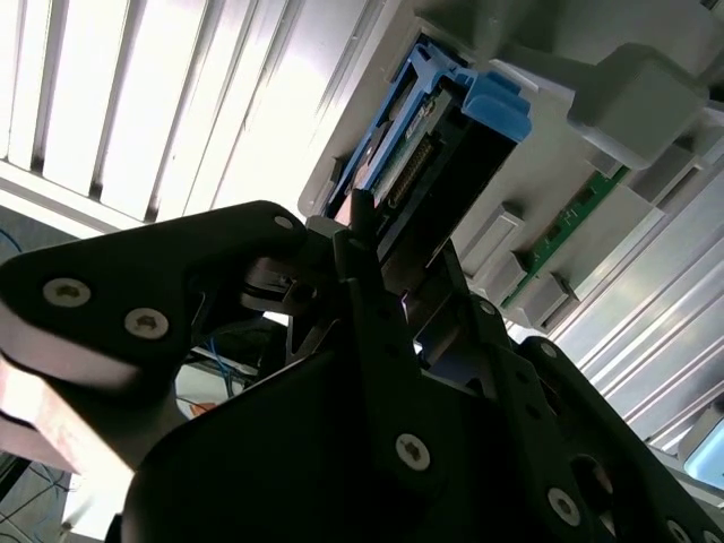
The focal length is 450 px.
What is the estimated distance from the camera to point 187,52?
263mm

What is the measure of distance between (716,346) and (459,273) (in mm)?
341

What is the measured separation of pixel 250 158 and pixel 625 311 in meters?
0.30

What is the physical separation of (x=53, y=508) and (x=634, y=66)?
7.855ft

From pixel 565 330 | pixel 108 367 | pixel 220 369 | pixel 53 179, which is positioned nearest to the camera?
pixel 108 367

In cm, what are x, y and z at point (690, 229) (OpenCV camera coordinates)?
(22.8, -2.8, 30.6)

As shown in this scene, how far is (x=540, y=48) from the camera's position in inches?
9.77

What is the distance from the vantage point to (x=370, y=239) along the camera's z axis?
0.413 feet

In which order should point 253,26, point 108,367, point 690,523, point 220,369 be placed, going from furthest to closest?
point 220,369
point 253,26
point 690,523
point 108,367

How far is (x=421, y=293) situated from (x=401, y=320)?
0.05m

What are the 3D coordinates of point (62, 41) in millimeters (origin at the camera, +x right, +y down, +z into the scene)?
(-177, -135, 262)

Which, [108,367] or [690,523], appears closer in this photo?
[108,367]

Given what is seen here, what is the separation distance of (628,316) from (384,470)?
35.1 cm

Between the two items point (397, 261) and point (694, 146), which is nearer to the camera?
point (397, 261)

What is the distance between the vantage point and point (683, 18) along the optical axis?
0.782 feet

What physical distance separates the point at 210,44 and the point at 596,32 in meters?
0.22

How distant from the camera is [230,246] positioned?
3.74 inches

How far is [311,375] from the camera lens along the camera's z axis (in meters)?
0.08

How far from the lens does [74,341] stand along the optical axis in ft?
0.20

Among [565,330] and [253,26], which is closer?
[253,26]

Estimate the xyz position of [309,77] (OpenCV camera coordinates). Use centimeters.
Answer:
(-3.1, -11.5, 26.7)

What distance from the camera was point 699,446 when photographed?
1.204 ft

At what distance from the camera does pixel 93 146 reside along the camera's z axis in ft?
0.97
